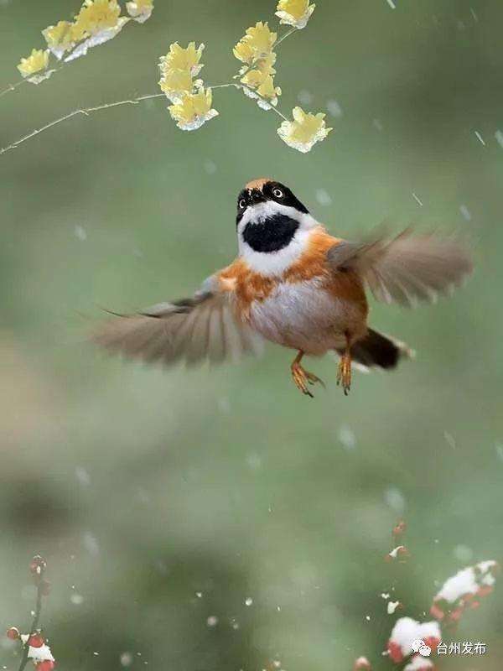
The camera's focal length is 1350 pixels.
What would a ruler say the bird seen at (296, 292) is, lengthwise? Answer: 138 millimetres
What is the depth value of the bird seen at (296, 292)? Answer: 478 millimetres
